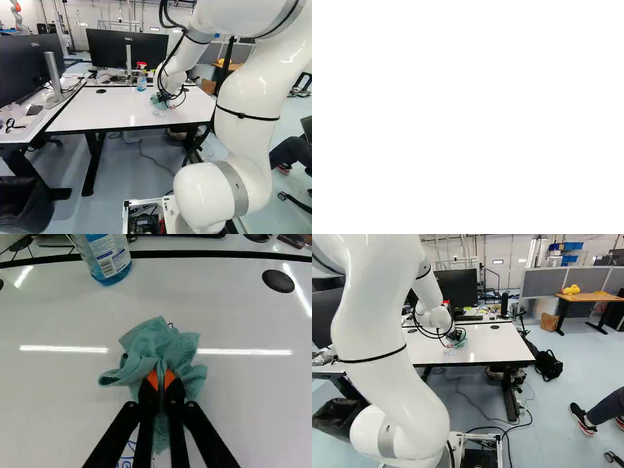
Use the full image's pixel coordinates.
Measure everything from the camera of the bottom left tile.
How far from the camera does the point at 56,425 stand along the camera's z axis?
18.8 centimetres

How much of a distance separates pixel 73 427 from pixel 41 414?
0.067 metres

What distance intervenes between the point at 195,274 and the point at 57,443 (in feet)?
1.532

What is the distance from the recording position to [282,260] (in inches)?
13.28

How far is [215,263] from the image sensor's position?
1.081 feet

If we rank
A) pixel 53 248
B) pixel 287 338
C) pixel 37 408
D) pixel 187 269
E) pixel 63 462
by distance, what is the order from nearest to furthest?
pixel 63 462, pixel 37 408, pixel 287 338, pixel 187 269, pixel 53 248

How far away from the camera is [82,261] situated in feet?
1.101

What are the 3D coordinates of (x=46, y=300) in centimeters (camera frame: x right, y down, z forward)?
(-28.7, -14.0, 28.6)

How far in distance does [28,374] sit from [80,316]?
15.5 centimetres

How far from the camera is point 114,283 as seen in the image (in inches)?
11.94

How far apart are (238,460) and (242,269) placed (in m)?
0.446

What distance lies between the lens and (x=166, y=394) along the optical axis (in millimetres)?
116

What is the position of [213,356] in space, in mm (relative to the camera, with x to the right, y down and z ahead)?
(106, 3, 233)

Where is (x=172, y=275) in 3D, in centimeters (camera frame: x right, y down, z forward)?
(3.3, -21.5, 31.3)

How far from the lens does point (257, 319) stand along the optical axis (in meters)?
0.263

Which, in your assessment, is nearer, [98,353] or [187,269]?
[98,353]

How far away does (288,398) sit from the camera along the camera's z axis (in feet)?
0.672

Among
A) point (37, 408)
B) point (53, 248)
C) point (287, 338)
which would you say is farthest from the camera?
point (53, 248)

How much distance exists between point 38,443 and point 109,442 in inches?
7.73

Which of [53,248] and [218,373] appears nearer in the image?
[218,373]

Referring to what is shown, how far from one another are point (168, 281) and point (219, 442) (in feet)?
1.120

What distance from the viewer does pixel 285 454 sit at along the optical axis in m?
0.174
